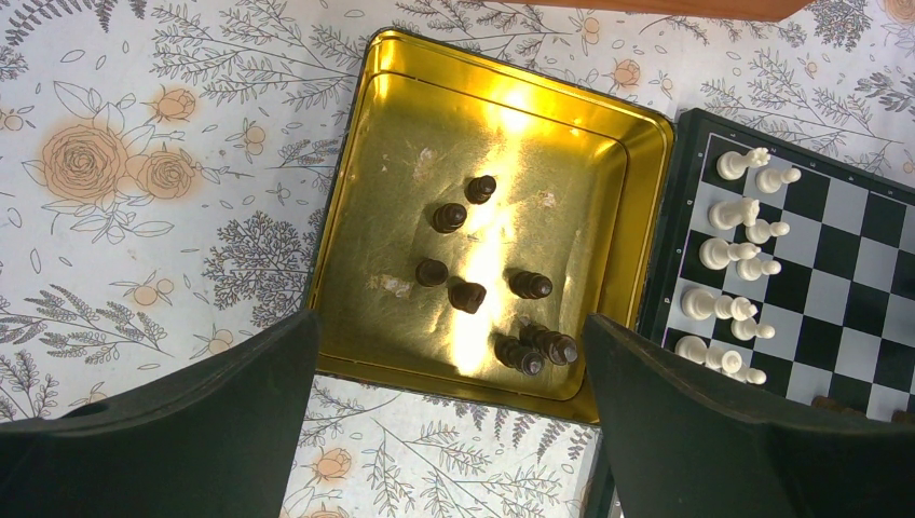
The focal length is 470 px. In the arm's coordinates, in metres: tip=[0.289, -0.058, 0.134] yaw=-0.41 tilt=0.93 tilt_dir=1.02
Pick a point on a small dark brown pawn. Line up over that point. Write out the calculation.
Small dark brown pawn: at (449, 216)
Where the gripper would land: (416, 305)
Error right in the image ≈ 0.016 m
Error up in the image ≈ 0.051 m
Image right, in the arm's axes = (cos(yaw), sin(yaw)) = (cos(-0.41), sin(-0.41)) = (0.917, -0.399)
Image up, in the arm's axes = (-sin(yaw), cos(yaw)) = (0.399, 0.917)
Move = error right × image right + error up × image up = 0.016 × (0.917, -0.399) + 0.051 × (0.399, 0.917) = (0.035, 0.040) m
Goal = tip + move = (0.289, -0.058) + (0.035, 0.040) = (0.324, -0.018) m
Distance to move = √(0.035² + 0.040²) = 0.053 m
Lined up before the move (within 0.02 m)? 0.053 ≥ 0.02, so no
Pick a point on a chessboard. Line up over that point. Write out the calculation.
Chessboard: at (836, 302)
Where the gripper would land: (416, 305)
Error right in the image ≈ 0.279 m
Error up in the image ≈ 0.001 m
Image right, in the arm's axes = (cos(yaw), sin(yaw)) = (cos(-0.41), sin(-0.41)) = (0.917, -0.399)
Image up, in the arm's axes = (-sin(yaw), cos(yaw)) = (0.399, 0.917)
Move = error right × image right + error up × image up = 0.279 × (0.917, -0.399) + 0.001 × (0.399, 0.917) = (0.256, -0.110) m
Goal = tip + move = (0.289, -0.058) + (0.256, -0.110) = (0.545, -0.168) m
Distance to move = √(0.256² + (-0.110)²) = 0.279 m
Lined up before the move (within 0.02 m)? 0.279 ≥ 0.02, so no
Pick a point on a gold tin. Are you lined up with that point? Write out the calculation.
Gold tin: at (462, 118)
Where the gripper would land: (416, 305)
Error right in the image ≈ 0.026 m
Error up in the image ≈ 0.111 m
Image right, in the arm's axes = (cos(yaw), sin(yaw)) = (cos(-0.41), sin(-0.41)) = (0.917, -0.399)
Image up, in the arm's axes = (-sin(yaw), cos(yaw)) = (0.399, 0.917)
Move = error right × image right + error up × image up = 0.026 × (0.917, -0.399) + 0.111 × (0.399, 0.917) = (0.068, 0.091) m
Goal = tip + move = (0.289, -0.058) + (0.068, 0.091) = (0.357, 0.033) m
Distance to move = √(0.068² + 0.091²) = 0.114 m
Lined up (within 0.02 m)? 0.114 ≥ 0.02, so no
